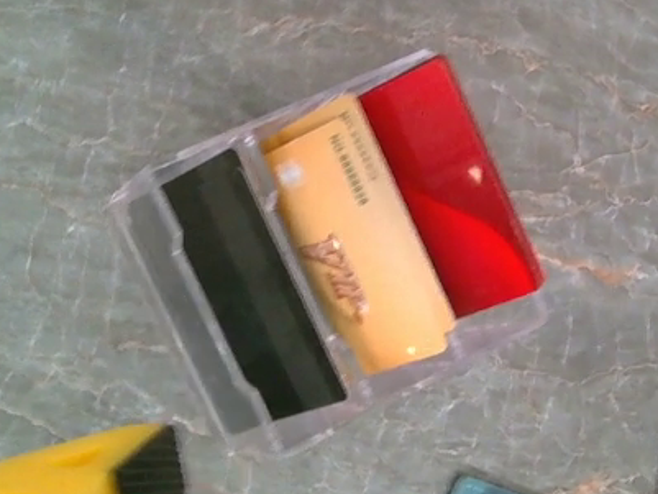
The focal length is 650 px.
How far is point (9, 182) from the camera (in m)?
0.226
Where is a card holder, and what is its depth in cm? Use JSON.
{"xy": [278, 379], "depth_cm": 21.4}
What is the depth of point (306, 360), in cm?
21.4
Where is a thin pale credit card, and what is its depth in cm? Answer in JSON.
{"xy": [343, 212], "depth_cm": 21.8}
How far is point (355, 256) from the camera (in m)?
0.220
